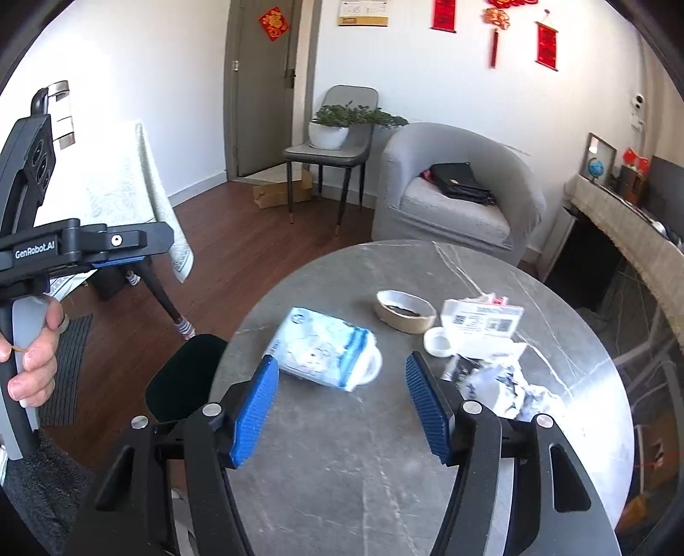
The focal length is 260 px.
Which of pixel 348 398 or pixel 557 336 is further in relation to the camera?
pixel 557 336

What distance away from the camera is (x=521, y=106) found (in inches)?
36.72

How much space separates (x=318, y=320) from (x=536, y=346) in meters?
0.246

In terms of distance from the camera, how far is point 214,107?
1582mm

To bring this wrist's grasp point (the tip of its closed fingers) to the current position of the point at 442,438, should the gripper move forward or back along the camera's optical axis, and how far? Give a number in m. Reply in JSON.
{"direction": "back", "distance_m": 0.060}

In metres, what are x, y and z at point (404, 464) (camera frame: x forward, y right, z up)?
(0.147, 0.043, -0.121)

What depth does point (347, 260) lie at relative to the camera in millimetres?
322

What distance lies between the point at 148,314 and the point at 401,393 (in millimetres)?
1070

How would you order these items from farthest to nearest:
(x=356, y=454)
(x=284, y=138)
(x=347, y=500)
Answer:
(x=284, y=138) > (x=356, y=454) > (x=347, y=500)

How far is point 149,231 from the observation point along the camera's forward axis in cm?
11.5

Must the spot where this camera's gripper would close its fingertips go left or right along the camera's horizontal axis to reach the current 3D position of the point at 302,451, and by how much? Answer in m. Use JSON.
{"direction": "left", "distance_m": 0.027}

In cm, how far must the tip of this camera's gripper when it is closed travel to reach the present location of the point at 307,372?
5.8

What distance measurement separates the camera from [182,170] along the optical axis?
64.01 inches

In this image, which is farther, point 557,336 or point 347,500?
point 557,336

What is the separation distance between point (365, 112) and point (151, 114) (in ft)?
4.772

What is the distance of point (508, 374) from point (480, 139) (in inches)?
57.59

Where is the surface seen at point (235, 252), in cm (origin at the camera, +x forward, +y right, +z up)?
(122.1, -52.6, 17.6)

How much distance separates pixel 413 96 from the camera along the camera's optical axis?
1.184m

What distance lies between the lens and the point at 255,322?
23.6 centimetres

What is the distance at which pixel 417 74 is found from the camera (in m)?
1.085

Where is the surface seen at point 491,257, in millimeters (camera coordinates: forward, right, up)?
(370, 240, 49)

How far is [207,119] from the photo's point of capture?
1.597m

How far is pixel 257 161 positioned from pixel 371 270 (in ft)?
8.056

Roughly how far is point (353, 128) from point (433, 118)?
0.480 meters

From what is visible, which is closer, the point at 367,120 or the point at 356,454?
the point at 356,454

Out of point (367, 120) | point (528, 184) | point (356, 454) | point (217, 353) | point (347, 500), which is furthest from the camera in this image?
point (367, 120)

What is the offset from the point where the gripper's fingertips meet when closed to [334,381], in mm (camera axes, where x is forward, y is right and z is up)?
(39, -5, -26)
